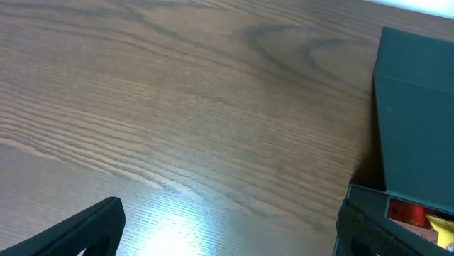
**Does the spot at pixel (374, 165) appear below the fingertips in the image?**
no

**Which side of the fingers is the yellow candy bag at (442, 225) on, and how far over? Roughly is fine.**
267 mm right

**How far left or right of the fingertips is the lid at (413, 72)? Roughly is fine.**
276 mm right

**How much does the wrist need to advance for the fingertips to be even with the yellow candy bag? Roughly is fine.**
133 mm

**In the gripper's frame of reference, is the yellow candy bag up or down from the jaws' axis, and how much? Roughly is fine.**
161 mm down

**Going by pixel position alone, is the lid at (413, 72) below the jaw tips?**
no

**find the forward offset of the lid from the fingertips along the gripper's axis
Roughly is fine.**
271 mm

